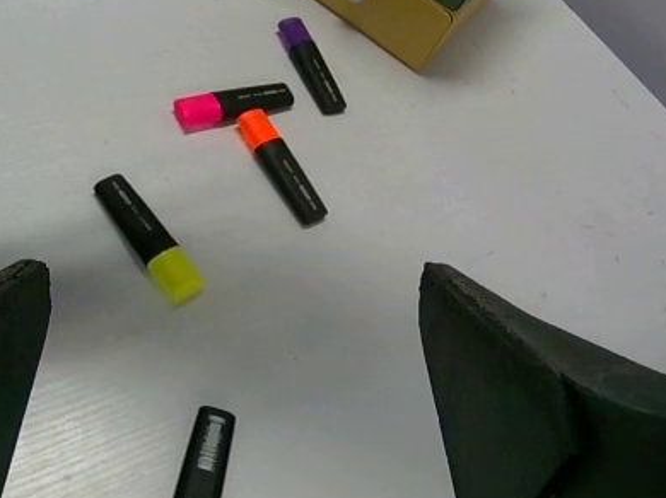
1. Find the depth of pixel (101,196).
45.8 cm.
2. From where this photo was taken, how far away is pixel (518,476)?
9.8 cm.
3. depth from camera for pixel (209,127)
53.2 cm.
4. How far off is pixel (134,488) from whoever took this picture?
38.3 cm.
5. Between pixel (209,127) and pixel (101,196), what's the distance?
11.5 cm.
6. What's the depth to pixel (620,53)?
84.8 cm.
